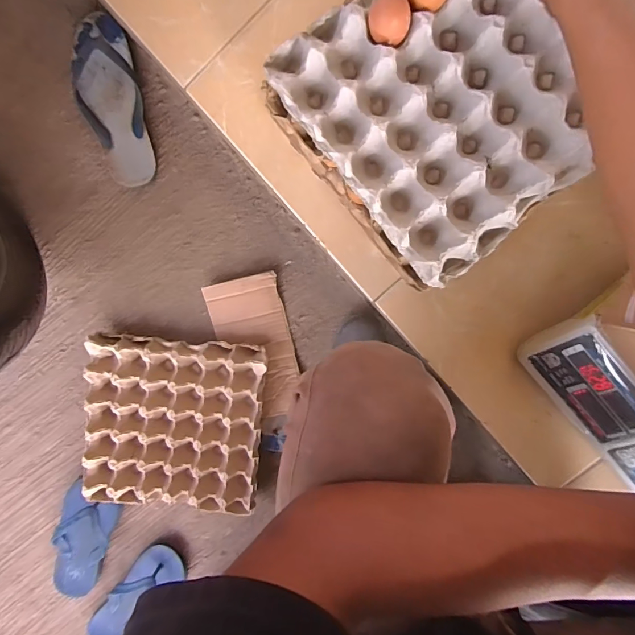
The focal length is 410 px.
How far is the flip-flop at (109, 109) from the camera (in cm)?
67.3
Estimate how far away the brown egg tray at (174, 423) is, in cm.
73.0
